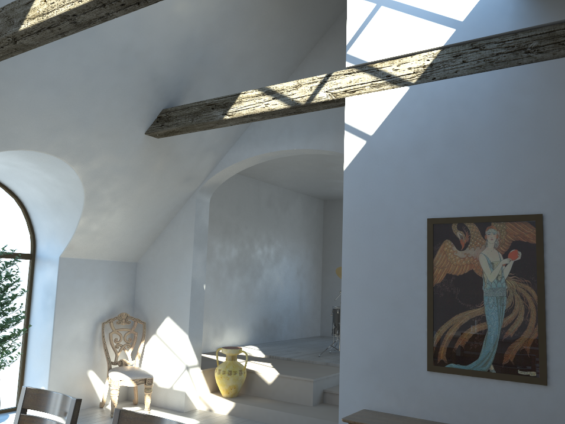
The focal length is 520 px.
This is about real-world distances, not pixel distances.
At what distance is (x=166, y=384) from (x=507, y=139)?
5.02 meters

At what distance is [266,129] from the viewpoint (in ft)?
20.4

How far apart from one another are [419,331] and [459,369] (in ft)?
1.17

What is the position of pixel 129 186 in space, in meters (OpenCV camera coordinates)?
(-1.74, -0.29, 5.97)

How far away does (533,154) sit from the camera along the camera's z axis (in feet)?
11.1

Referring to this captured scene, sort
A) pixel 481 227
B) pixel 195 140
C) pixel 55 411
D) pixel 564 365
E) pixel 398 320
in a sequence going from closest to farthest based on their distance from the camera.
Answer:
pixel 55 411
pixel 564 365
pixel 481 227
pixel 398 320
pixel 195 140

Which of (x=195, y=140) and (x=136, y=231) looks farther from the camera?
(x=136, y=231)

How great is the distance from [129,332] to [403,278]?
426 cm

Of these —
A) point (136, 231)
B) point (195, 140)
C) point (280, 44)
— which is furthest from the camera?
point (136, 231)

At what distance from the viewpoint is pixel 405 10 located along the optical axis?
4.01 meters

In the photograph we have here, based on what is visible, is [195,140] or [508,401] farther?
[195,140]

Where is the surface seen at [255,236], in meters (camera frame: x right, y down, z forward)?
(-0.49, 0.45, 9.43)

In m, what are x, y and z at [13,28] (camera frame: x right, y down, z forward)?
(-1.70, -1.16, 3.33)

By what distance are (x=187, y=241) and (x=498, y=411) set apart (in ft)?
14.3

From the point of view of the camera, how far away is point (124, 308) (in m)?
6.94

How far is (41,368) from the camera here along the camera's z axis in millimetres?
6088

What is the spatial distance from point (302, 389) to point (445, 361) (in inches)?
124

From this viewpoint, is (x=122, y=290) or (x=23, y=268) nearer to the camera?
(x=23, y=268)

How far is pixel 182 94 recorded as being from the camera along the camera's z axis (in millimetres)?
5409

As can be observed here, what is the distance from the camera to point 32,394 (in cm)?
275

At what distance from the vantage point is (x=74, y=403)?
253 cm

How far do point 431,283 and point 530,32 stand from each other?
5.92 ft

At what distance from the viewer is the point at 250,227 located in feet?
30.6
